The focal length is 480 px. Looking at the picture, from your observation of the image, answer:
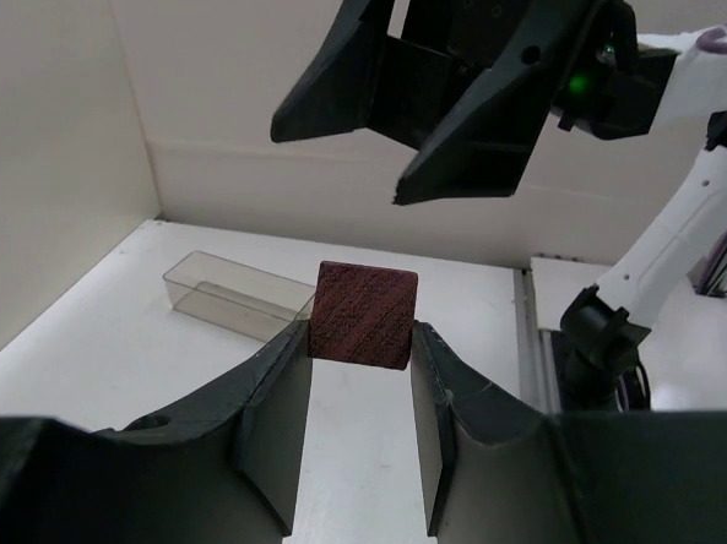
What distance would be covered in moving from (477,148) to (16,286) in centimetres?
70.2

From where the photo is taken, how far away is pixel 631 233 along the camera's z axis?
2.627 feet

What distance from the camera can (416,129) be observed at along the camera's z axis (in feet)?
0.845

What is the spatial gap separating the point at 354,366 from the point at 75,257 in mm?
483

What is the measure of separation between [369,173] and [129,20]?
1.474 ft

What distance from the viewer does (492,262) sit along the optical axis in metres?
0.886

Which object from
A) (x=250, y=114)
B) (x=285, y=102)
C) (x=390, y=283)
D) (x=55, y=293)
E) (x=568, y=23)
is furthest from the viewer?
(x=250, y=114)

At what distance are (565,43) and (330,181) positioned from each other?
69.1cm

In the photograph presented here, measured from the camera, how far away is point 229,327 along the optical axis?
70.3cm

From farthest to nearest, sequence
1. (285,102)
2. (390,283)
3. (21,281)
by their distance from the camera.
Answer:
(21,281), (285,102), (390,283)

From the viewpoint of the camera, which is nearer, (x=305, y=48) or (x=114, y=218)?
(x=305, y=48)

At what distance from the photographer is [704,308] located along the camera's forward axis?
762mm

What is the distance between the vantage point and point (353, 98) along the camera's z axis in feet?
0.802

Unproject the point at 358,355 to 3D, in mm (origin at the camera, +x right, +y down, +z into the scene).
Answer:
(-1, 24, 139)

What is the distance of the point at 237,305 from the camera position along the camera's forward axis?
0.724m

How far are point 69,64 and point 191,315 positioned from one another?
1.312 ft

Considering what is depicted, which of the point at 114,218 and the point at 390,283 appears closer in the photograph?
the point at 390,283

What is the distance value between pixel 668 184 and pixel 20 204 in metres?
0.950

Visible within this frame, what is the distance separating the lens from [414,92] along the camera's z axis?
9.89 inches

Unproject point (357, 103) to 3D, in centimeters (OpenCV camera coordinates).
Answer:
(-0.3, -8.7, 24.8)

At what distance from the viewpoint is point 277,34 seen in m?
0.737

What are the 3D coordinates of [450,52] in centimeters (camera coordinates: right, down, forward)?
(4.3, -11.0, 23.9)

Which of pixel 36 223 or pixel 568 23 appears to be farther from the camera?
pixel 36 223
